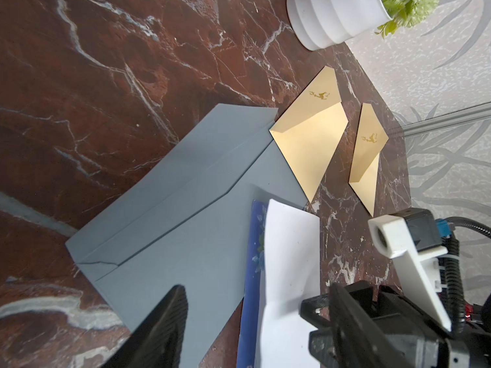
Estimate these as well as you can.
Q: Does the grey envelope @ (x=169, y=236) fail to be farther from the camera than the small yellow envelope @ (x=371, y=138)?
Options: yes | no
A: yes
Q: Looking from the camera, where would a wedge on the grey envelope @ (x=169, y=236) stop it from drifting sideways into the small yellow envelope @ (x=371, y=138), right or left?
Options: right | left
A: right
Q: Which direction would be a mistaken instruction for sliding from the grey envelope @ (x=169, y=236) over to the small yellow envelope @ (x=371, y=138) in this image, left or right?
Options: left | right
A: left
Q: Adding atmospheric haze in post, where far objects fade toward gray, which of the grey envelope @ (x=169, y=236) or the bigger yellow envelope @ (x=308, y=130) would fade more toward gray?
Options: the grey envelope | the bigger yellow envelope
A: the bigger yellow envelope
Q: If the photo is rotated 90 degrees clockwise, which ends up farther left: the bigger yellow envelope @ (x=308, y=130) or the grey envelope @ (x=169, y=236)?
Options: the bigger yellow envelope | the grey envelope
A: the grey envelope
